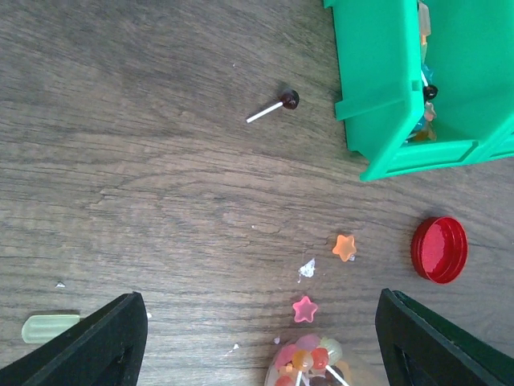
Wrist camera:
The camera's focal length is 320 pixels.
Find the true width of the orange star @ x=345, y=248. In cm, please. 2.0 cm.
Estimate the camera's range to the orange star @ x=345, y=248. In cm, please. 25.9 cm.
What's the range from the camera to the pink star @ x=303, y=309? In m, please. 0.246 m.
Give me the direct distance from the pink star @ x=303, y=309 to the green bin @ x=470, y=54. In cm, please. 24.9 cm.
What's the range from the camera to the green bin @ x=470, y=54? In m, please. 0.258 m.
